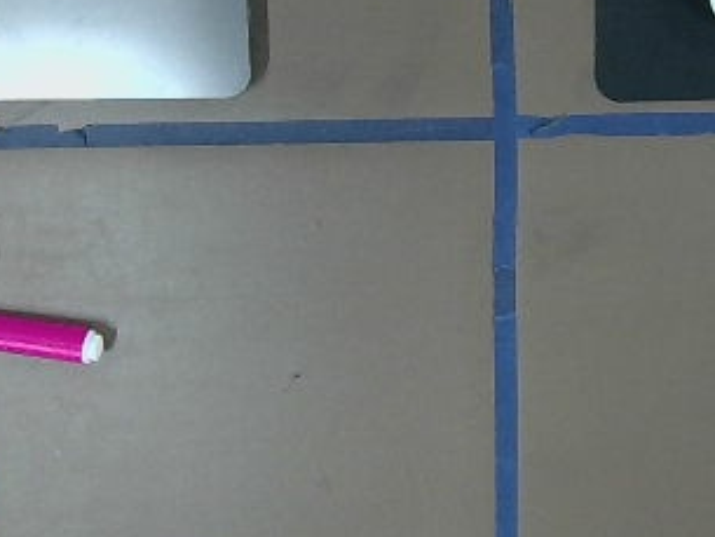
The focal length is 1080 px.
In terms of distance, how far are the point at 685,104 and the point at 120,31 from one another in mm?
240

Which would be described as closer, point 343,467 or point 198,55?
point 198,55

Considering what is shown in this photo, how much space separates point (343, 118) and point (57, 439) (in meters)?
0.197

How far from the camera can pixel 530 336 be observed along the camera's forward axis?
482 millimetres

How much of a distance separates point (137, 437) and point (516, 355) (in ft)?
0.576

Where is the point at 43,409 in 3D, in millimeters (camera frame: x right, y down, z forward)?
(-140, 62, 511)

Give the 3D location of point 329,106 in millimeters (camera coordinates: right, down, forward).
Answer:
(-12, -69, 462)

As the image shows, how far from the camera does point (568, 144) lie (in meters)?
0.457

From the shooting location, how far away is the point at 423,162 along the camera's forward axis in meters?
0.465

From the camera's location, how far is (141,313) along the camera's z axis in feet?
1.622

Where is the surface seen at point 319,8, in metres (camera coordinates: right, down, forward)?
(-0.016, -0.109, 0.451)

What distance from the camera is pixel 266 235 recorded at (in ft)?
1.575

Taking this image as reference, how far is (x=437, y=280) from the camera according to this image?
0.479 metres

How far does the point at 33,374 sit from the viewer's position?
1.663 feet

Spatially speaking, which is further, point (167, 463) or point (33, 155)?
point (167, 463)

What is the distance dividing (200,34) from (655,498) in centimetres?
29.0

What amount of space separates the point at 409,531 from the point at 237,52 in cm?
23.1

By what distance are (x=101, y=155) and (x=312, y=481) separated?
0.174 m

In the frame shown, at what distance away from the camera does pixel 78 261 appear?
19.32 inches

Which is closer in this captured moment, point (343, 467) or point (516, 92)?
point (516, 92)

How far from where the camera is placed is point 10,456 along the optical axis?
518mm
